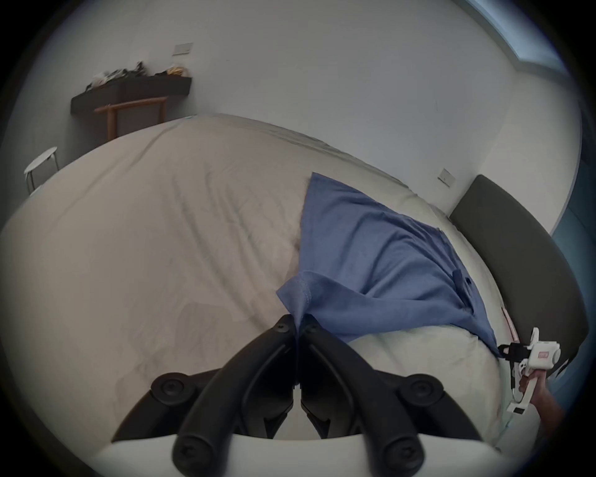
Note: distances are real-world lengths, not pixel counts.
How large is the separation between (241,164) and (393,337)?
0.47 metres

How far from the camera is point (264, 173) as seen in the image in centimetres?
40.1

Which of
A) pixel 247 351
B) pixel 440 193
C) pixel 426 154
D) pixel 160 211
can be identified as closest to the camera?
pixel 247 351

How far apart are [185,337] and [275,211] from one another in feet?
0.78

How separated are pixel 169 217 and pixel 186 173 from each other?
14.0 cm

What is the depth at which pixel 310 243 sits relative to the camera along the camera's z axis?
27.1 cm

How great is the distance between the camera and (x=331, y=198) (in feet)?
1.30

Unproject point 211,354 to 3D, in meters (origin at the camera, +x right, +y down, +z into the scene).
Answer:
(-0.076, 0.101, 0.122)

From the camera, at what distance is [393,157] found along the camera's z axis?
1.01 metres

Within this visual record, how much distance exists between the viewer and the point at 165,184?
25.2cm

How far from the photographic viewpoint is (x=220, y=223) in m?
0.24

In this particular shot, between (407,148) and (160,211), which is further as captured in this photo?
(407,148)

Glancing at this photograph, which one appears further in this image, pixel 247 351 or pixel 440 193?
pixel 440 193

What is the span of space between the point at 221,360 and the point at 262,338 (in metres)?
0.09

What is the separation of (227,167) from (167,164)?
0.462 feet

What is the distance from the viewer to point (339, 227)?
1.049 feet

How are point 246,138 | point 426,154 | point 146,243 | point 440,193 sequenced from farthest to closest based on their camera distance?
point 440,193
point 426,154
point 246,138
point 146,243

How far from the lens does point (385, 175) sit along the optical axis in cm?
100.2

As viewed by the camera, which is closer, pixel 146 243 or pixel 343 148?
pixel 146 243

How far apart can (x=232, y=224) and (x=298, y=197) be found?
0.18 m

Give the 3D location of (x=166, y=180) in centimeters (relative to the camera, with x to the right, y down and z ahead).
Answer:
(-24.7, -10.9, 25.8)

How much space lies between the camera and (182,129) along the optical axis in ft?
1.60

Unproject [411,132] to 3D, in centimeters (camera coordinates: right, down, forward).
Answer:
(74.5, -70.7, 86.7)
